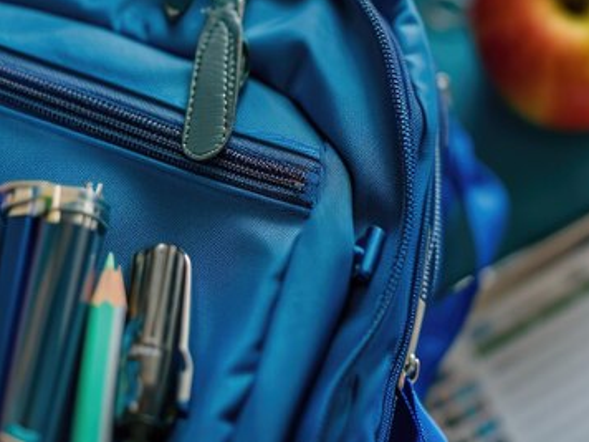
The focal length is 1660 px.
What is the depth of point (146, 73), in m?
0.433
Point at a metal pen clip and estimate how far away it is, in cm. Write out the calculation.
Pixel: (184, 343)
Edges: (184, 414), (187, 255)
Apparent span = √((187 - 184)² + (414 - 255)²) = 159 px
Actual span ≈ 3.9 cm
Depth = focal length · actual span / apparent span = 1660 · 3.9 / 159 = 40.7 cm
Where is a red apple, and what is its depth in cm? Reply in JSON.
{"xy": [578, 14], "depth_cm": 50.2}
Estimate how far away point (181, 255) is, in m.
0.410
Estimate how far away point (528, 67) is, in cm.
49.5
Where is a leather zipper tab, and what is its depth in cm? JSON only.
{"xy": [219, 62], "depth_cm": 42.9}
